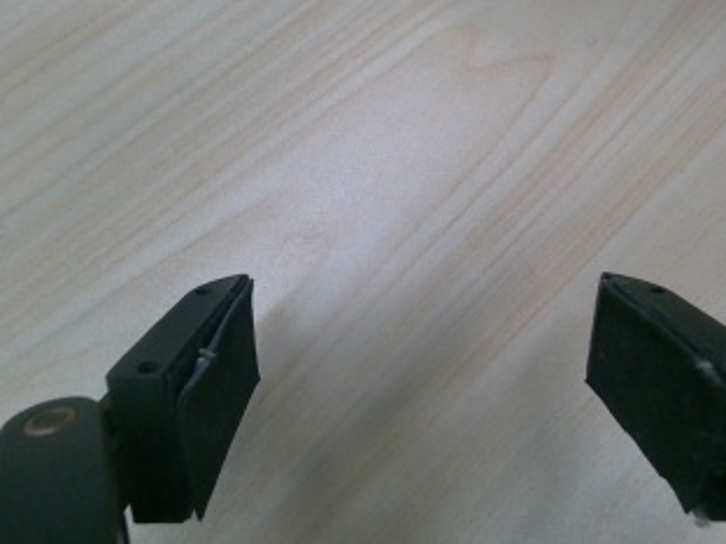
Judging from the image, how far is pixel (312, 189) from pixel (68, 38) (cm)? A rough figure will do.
Looks like 7 centimeters.
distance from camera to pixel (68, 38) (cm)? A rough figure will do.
Roughly 13 centimeters from the viewpoint.
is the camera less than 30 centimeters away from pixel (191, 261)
yes
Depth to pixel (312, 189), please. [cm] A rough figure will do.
The depth is 13 centimeters.
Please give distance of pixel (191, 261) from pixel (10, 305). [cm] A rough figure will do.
The distance is about 4 centimeters.
